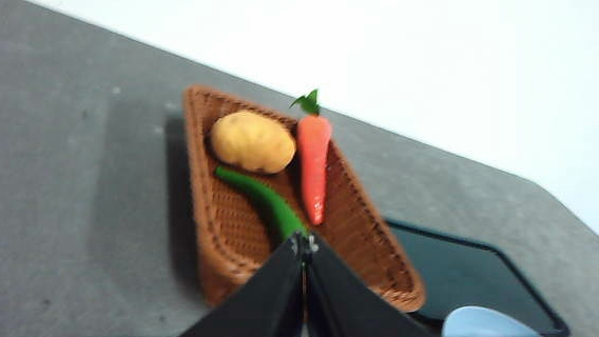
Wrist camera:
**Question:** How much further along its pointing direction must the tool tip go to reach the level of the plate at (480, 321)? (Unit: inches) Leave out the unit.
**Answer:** 11.1

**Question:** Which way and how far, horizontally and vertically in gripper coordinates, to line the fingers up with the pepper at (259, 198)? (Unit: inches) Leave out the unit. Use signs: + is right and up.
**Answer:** -1.7, -5.2

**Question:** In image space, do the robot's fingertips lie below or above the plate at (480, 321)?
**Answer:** above

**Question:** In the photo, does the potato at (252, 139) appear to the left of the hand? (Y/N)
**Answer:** Y

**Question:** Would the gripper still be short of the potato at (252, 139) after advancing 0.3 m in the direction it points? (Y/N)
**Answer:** Y

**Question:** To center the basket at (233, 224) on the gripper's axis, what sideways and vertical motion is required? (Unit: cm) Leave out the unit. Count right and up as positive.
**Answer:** -6.4, -14.3

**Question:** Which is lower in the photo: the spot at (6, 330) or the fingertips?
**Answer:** the spot at (6, 330)

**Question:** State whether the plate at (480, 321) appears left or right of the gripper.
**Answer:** right

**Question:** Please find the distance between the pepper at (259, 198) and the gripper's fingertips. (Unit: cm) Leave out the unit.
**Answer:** 33.1

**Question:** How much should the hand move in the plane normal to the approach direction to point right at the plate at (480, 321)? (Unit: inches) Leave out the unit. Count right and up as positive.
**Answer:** 7.0, -10.3

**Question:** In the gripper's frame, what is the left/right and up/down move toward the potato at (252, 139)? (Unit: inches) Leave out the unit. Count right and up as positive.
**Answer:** -2.1, -3.5

